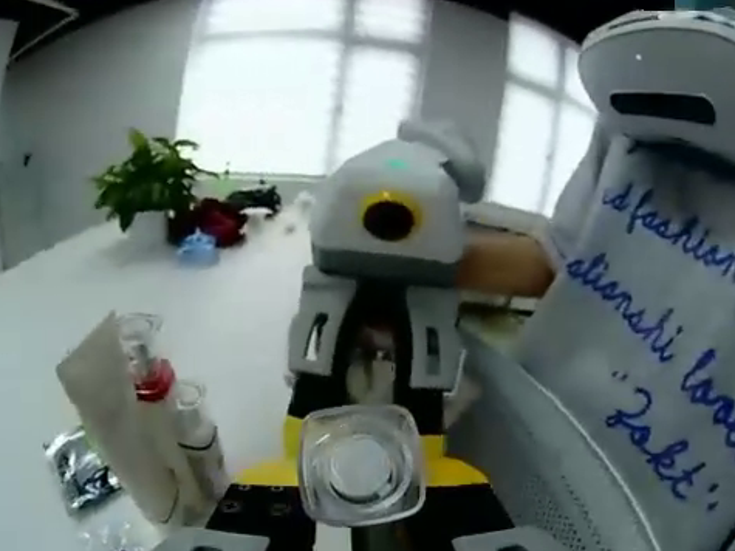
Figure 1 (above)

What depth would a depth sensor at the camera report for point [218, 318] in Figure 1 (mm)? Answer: 525 mm
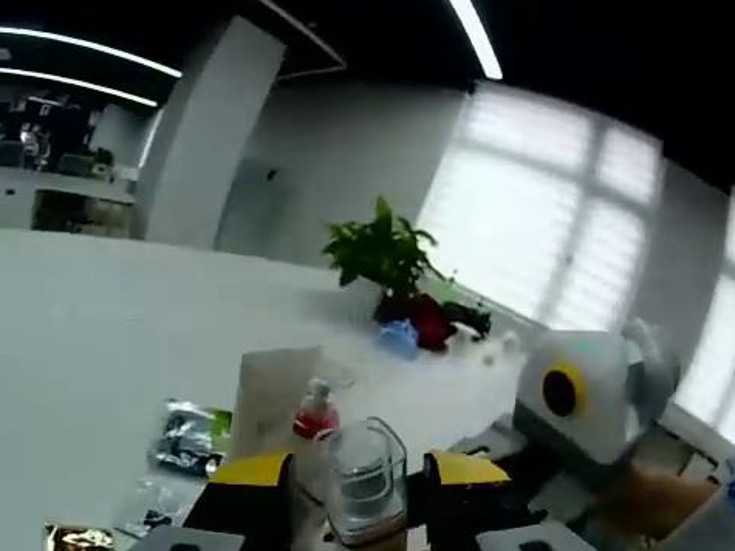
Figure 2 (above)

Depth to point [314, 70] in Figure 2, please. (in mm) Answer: 2931 mm
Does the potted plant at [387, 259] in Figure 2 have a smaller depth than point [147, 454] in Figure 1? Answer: no
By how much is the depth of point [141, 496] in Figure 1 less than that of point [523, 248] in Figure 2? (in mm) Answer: 1968 mm
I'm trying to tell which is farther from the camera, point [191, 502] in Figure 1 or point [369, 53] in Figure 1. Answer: point [369, 53] in Figure 1
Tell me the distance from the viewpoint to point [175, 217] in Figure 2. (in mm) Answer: 2382 mm
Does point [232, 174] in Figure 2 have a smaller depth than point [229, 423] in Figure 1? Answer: no
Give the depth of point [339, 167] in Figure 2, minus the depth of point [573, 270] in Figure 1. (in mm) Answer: 2587 mm
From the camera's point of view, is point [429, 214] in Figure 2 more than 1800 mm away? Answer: yes
